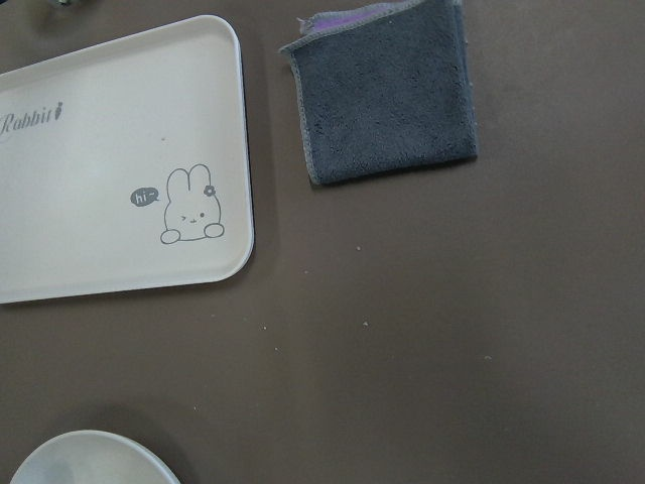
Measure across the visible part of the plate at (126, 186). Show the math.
True span ≈ 22.7 cm
Edge pixels: (109, 42), (128, 288)
Apparent span = √((128 − 109)² + (288 − 42)²) = 247 px
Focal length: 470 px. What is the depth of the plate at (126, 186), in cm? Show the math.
Depth = focal length × true span ÷ apparent span = 470 × 22.7 ÷ 247 = 43.2 cm
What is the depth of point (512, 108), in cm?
32.3
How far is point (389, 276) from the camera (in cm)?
33.9
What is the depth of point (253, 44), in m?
0.39
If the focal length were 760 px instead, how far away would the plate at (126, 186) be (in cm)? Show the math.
Depth = focal length × true span ÷ apparent span = 760 × 22.7 ÷ 247 = 69.8 cm
